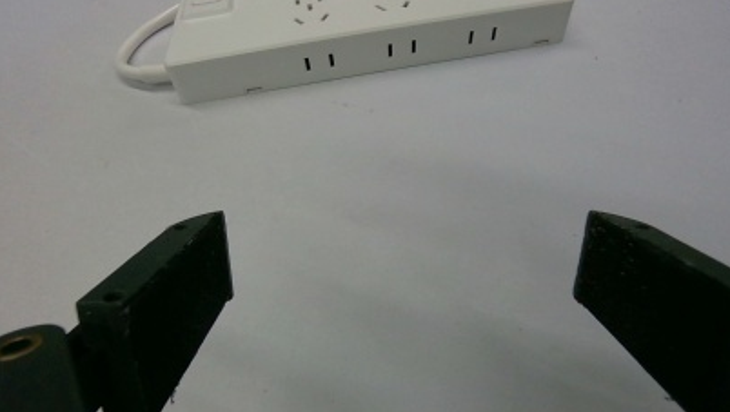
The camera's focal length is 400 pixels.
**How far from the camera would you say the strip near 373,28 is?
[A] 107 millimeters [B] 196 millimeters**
B

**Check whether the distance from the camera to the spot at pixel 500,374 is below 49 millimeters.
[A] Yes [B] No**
B

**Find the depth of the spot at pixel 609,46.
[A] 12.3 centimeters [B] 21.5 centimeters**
B

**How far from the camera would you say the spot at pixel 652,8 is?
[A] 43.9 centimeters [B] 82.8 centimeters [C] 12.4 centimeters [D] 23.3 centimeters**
D

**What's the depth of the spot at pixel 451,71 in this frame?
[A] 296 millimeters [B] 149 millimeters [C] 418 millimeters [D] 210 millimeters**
D

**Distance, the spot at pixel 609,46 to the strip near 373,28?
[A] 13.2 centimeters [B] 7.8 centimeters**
A

